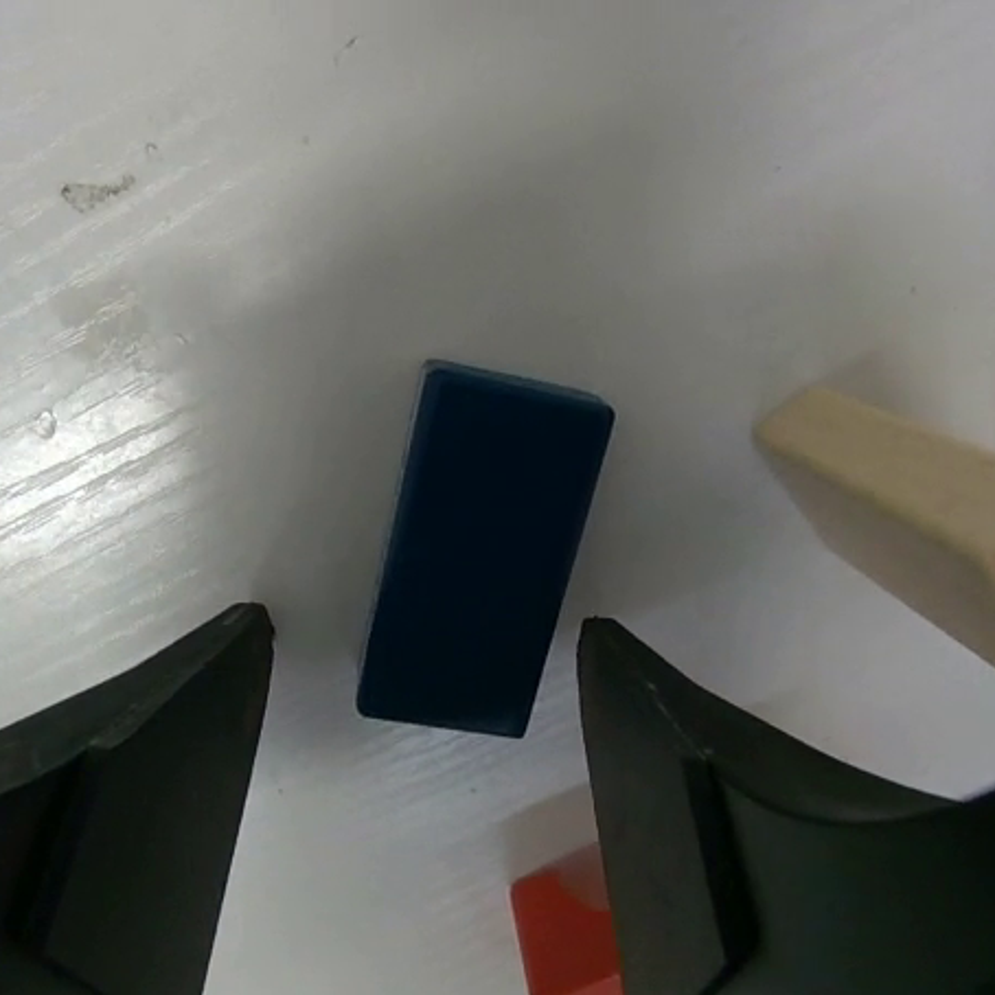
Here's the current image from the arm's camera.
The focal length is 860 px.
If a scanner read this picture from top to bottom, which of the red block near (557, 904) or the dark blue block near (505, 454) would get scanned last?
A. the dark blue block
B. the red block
B
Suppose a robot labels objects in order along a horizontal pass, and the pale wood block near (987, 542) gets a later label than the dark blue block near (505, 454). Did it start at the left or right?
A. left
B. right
A
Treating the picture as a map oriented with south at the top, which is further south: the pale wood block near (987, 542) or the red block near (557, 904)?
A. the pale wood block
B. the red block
A
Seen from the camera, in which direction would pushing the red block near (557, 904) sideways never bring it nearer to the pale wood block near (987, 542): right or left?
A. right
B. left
B
